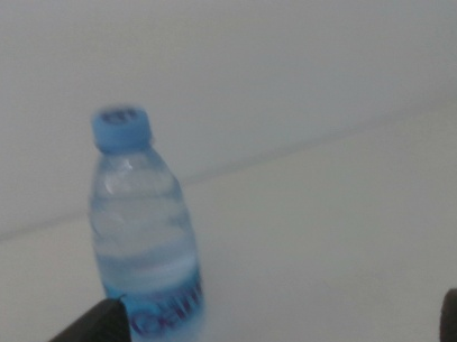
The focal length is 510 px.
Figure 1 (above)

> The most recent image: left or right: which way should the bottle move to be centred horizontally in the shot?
right
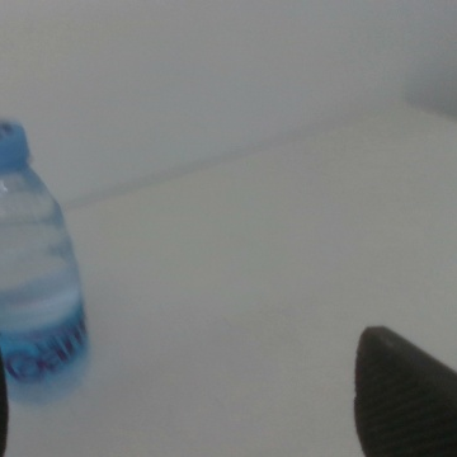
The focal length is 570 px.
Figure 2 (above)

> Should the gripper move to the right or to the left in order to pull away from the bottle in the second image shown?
right
